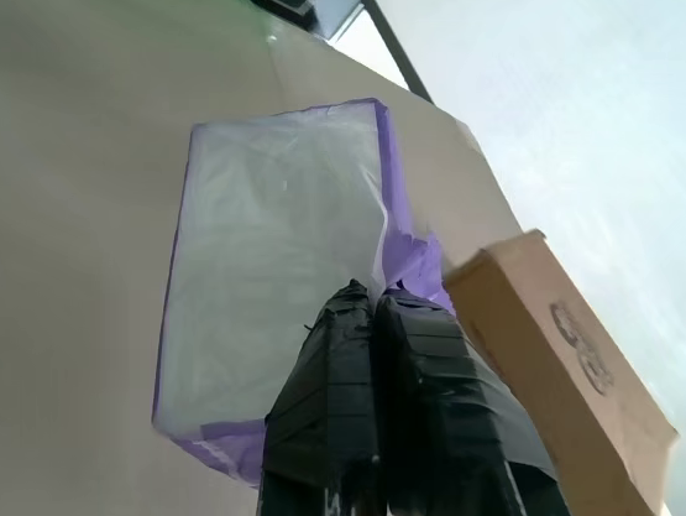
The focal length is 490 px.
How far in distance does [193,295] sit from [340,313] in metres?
0.063

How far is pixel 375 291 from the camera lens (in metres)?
0.106

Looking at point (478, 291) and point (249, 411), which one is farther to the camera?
point (478, 291)

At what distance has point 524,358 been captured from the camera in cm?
35.3

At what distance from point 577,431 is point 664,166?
66.9 centimetres

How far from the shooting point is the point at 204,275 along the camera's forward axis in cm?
13.2

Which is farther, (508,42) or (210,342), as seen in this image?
(508,42)

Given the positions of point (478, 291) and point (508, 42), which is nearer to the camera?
point (478, 291)

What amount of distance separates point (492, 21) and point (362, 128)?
36.80 inches

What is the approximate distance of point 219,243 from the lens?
0.137 meters

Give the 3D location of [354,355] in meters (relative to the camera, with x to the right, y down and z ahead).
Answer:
(0.002, 0.014, 0.068)

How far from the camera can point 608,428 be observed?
13.19 inches

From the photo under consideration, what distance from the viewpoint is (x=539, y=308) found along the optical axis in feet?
1.200

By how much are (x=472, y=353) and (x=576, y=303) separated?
1.305 feet

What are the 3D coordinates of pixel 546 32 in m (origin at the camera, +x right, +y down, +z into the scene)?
(0.363, -0.401, 0.887)

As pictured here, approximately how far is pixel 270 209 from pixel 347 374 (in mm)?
83

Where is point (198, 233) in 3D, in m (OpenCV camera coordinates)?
(-0.042, -0.007, 0.140)

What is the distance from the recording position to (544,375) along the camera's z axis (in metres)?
0.348

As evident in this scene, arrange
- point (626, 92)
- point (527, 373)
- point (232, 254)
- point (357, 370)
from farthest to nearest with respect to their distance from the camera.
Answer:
point (626, 92) > point (527, 373) > point (232, 254) > point (357, 370)

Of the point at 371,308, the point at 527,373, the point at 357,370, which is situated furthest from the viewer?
the point at 527,373

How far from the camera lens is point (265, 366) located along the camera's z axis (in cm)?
11.2

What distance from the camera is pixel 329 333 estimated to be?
0.241 feet
